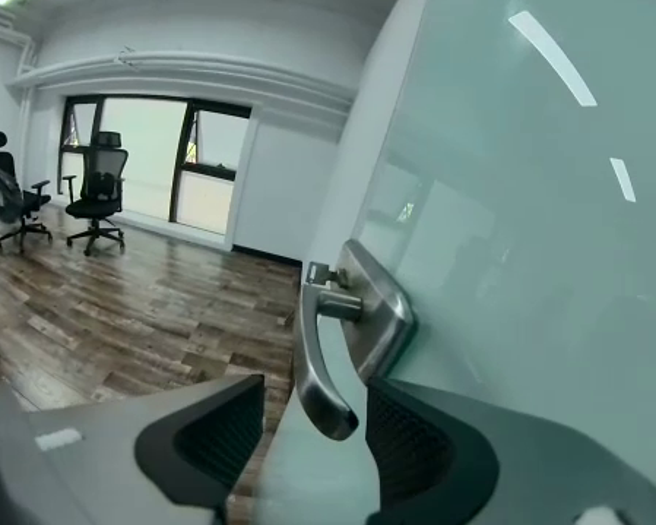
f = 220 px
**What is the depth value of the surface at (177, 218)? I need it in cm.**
242.7 cm

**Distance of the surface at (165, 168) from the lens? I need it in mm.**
2179 mm

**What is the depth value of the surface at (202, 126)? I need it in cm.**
210.5 cm

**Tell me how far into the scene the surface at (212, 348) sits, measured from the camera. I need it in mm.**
1145 mm

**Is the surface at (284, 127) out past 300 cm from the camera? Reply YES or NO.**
NO

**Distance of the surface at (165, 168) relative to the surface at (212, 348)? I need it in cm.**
234.6 cm

